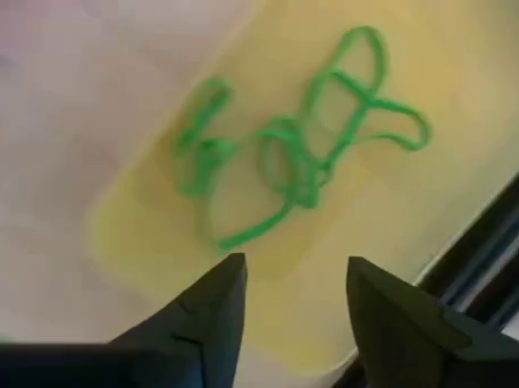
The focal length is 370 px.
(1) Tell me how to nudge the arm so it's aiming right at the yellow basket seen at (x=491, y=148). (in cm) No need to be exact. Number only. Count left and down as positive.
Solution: [-13, -1]
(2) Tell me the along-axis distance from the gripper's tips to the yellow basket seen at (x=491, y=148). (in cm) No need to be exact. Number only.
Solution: 14
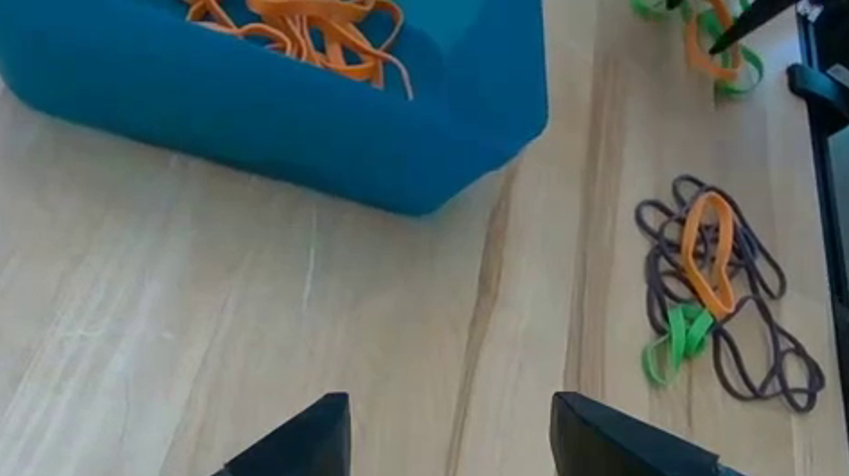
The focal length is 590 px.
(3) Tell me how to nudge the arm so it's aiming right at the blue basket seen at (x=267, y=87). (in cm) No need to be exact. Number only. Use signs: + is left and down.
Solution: [5, -6]
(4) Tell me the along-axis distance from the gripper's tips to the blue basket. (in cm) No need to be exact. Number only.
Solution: 9
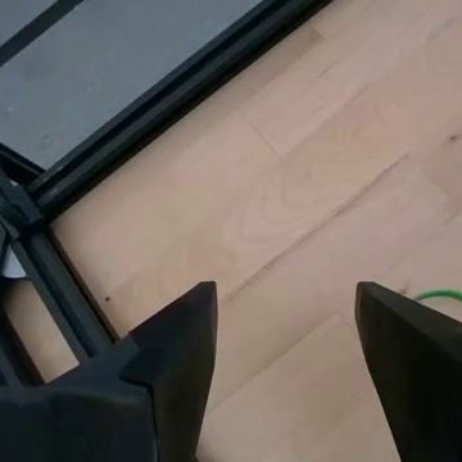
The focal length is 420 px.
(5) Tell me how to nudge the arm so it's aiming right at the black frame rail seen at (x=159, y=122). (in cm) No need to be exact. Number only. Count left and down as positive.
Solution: [7, -3]
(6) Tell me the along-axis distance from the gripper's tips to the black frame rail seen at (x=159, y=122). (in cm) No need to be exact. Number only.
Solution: 19
